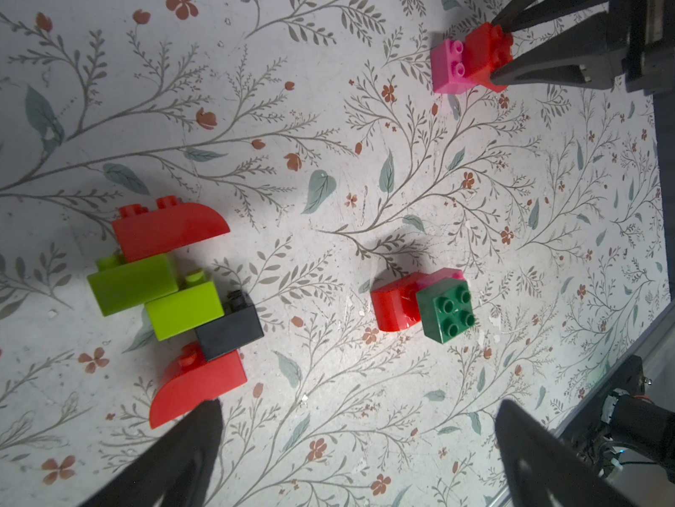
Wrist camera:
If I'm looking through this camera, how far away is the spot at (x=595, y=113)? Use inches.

13.4in

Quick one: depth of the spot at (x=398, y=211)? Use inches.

9.1in

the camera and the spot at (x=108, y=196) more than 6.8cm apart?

yes

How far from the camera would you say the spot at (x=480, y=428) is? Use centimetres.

28.4cm

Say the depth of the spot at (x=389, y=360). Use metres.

0.237m

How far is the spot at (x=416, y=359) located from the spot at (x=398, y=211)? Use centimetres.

12.3cm

